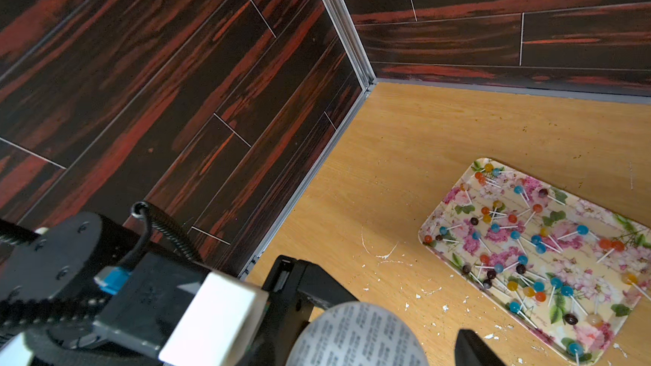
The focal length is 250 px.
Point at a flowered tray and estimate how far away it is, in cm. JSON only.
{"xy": [605, 294], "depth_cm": 35.5}
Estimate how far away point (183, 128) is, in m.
0.532
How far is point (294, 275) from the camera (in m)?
0.174
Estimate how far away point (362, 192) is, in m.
0.627
